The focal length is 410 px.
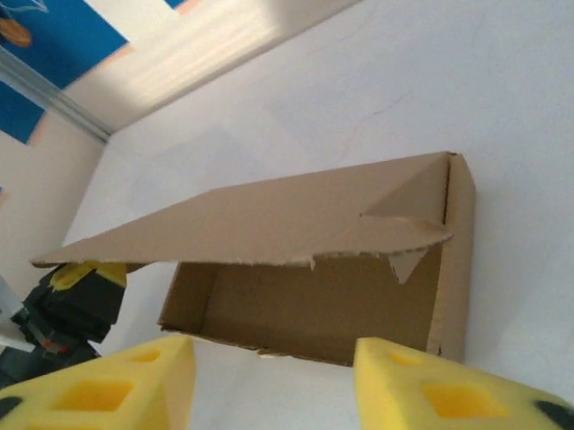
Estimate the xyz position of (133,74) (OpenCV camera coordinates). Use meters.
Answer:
(-0.308, -0.283, 0.801)

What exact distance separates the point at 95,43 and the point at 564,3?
0.73 metres

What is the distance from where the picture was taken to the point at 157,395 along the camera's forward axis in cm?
6.9

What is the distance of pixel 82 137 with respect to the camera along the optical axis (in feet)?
3.04

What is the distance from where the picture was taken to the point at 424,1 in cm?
49.7

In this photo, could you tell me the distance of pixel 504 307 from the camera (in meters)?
0.29

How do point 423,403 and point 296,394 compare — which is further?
point 296,394

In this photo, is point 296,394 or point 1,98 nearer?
point 296,394

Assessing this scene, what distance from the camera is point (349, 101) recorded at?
1.600ft

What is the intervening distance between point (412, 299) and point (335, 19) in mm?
450

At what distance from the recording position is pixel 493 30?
0.41 m

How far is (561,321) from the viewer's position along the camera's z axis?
26.4 centimetres

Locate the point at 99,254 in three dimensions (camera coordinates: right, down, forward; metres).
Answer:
(-0.119, 0.025, 0.254)

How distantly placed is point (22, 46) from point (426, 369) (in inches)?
37.80

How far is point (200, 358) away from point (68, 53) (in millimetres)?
679

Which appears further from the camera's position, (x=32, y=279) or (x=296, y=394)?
(x=32, y=279)

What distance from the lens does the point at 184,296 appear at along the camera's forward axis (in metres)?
0.43
